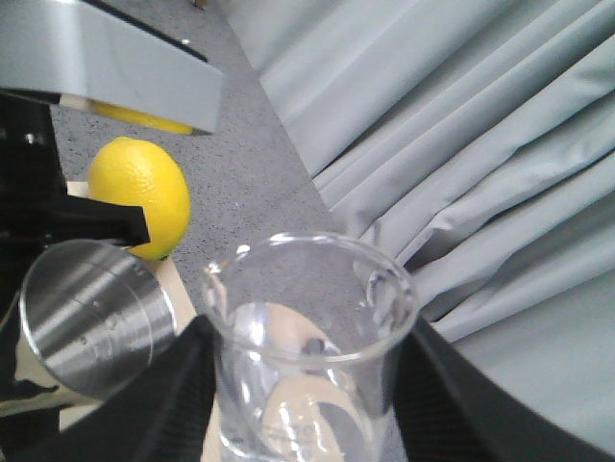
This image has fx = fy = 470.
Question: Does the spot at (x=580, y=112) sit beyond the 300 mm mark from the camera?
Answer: yes

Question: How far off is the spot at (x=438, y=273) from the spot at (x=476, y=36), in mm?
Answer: 302 mm

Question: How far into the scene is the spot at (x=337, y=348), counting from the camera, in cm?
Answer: 13.8 cm

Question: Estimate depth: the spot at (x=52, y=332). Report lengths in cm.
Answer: 12.8 cm

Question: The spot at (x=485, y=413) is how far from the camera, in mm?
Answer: 74 mm

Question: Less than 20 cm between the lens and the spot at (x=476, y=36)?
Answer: no

